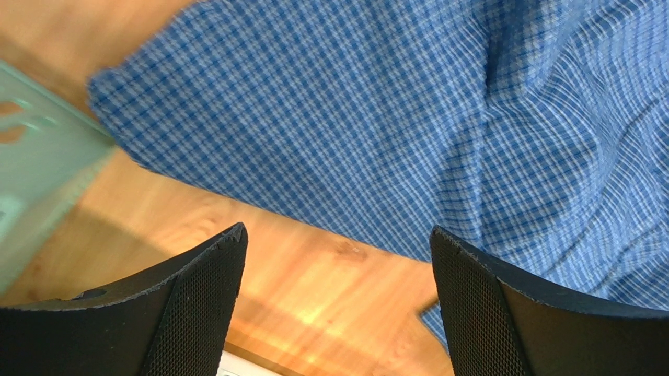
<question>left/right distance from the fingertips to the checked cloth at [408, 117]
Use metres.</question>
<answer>right 0.045 m</answer>
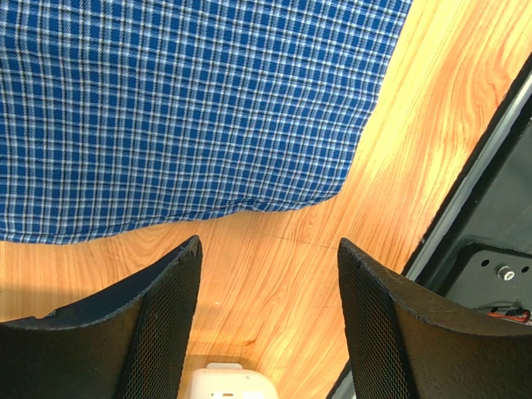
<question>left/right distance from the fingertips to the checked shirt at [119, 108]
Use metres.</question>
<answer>left 0.067 m</answer>
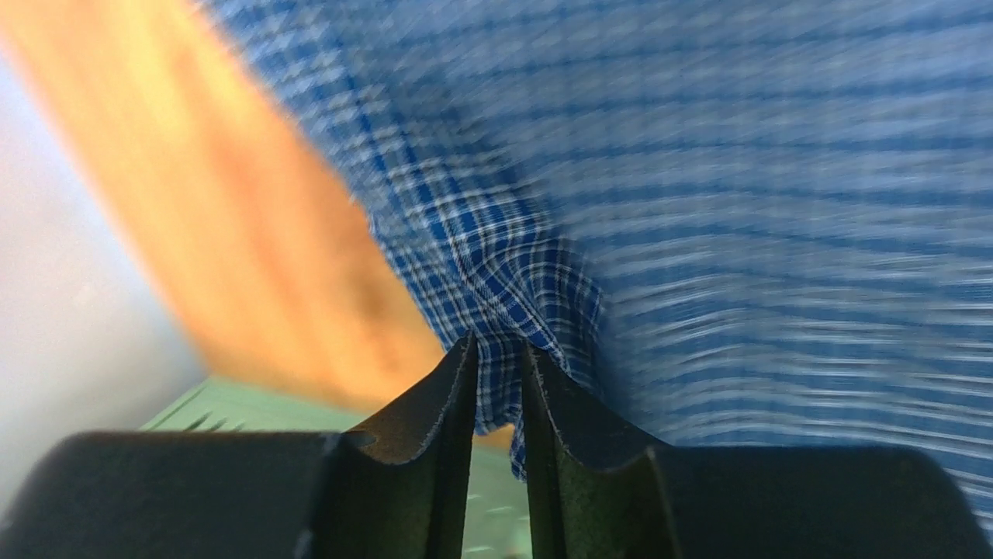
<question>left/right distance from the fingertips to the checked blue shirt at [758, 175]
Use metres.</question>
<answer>right 0.056 m</answer>
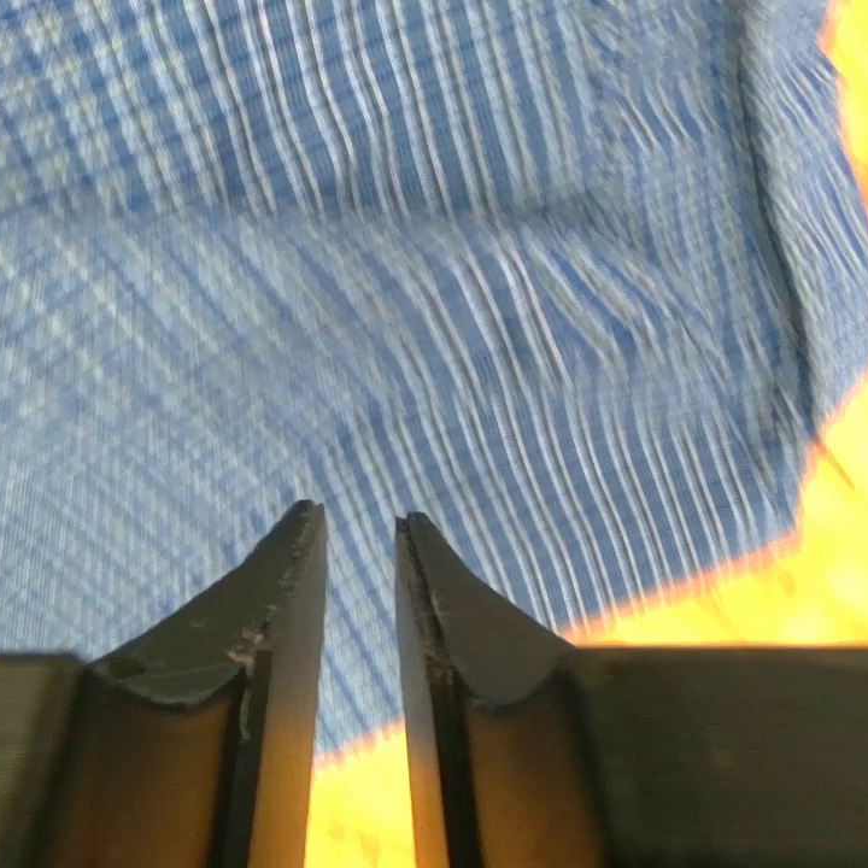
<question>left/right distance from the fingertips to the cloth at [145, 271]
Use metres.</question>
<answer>left 0.046 m</answer>
